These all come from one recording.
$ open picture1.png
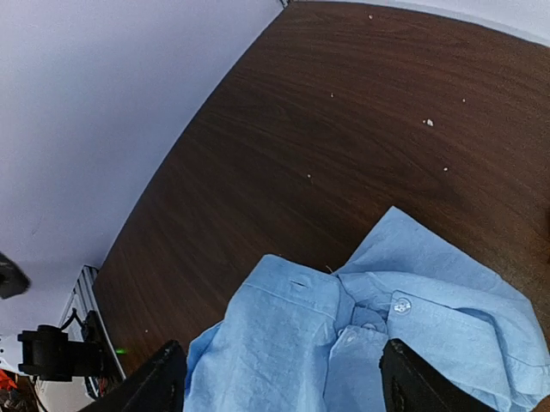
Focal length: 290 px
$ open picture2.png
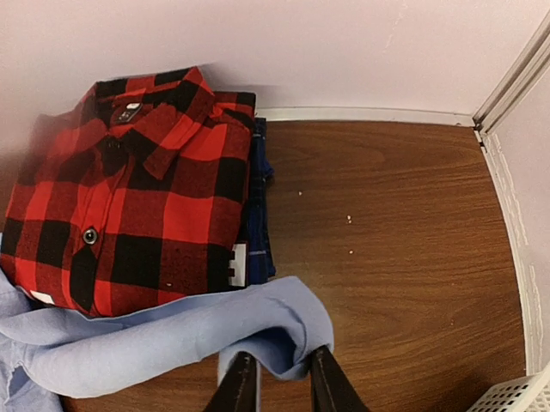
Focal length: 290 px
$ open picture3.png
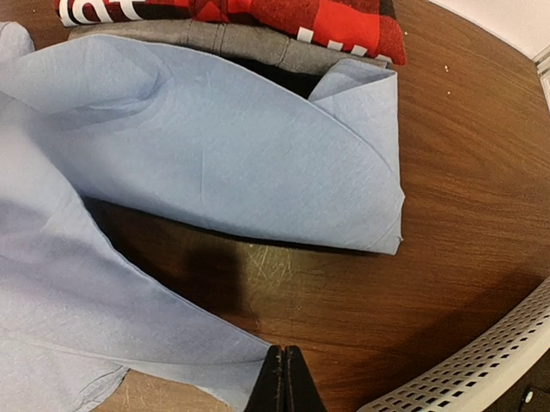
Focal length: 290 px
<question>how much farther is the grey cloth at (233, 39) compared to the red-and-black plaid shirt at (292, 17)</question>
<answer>2.8 cm.</answer>
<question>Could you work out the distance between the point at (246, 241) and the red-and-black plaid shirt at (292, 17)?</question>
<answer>14.3 cm.</answer>
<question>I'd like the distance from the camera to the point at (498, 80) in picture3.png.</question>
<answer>27.6 cm.</answer>
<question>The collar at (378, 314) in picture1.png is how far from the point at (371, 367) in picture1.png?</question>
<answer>4.1 cm.</answer>
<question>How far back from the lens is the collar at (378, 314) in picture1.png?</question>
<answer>19.4 cm.</answer>
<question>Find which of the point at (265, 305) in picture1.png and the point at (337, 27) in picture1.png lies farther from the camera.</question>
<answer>The point at (337, 27) in picture1.png.</answer>
